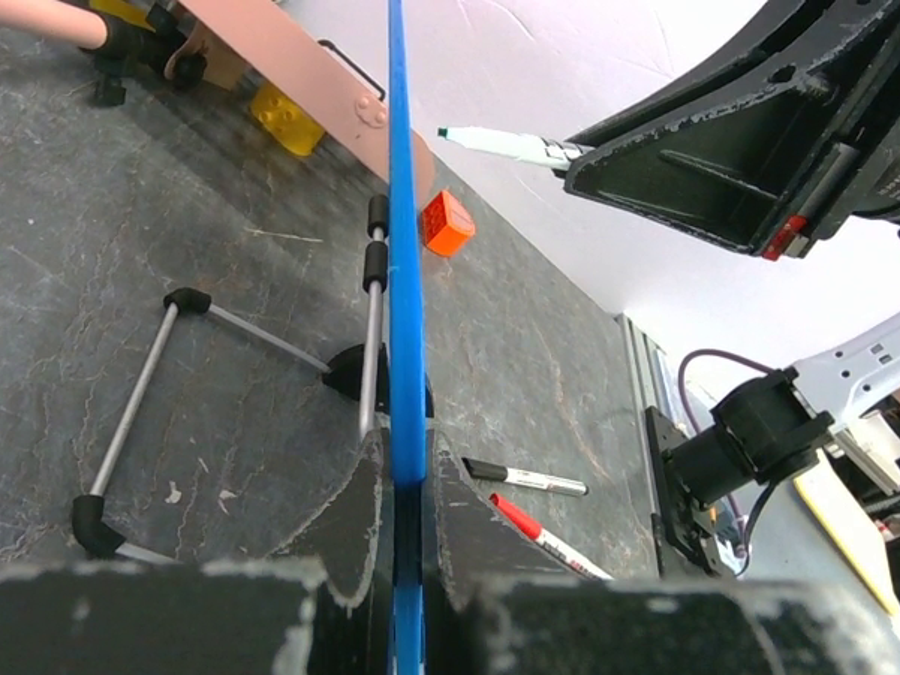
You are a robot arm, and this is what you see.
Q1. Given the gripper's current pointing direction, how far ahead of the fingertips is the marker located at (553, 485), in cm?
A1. Along the gripper's pointing direction, the marker located at (553, 485) lies ahead of the fingertips by 15.4 centimetres.

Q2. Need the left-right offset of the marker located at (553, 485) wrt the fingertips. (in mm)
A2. Measured left/right from the fingertips, the marker located at (553, 485) sits 100 millimetres to the right.

